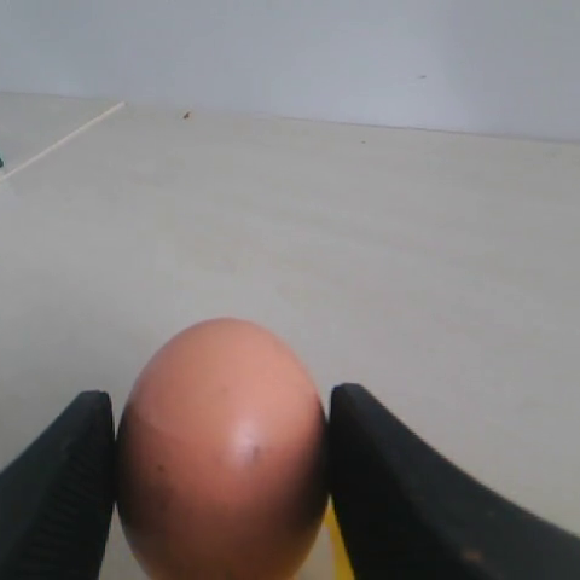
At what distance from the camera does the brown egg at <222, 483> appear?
About 9.5 cm.
